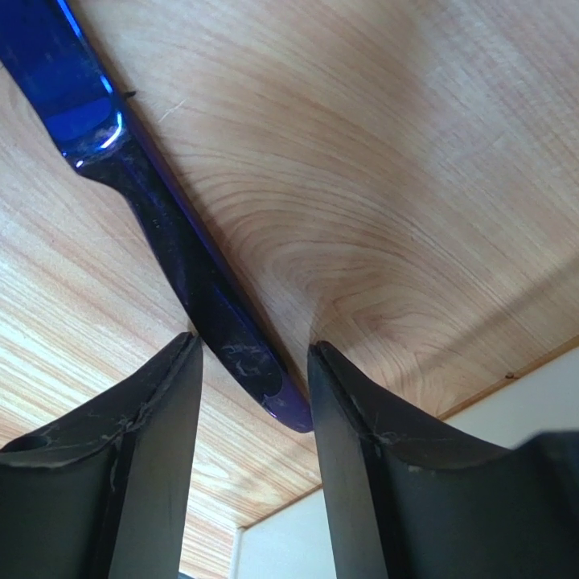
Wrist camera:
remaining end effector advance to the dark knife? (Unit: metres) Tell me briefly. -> 0.023 m.
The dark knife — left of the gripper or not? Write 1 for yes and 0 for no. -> 1
